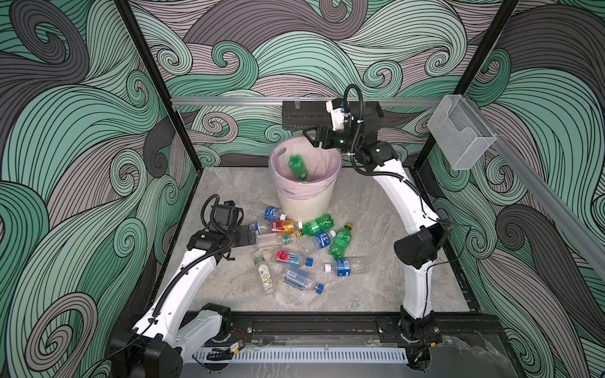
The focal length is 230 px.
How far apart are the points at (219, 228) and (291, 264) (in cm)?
36.2
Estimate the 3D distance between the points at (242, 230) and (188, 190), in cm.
60.7
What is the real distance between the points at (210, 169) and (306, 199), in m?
0.653
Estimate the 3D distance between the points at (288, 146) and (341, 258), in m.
0.486
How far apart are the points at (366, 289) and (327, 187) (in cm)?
40.0
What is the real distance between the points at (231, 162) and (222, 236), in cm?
75.9
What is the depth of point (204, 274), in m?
0.508
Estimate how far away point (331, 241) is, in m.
0.909
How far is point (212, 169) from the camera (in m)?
1.227
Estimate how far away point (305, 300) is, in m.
0.813
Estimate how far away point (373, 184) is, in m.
1.166
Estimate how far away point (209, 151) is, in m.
1.196
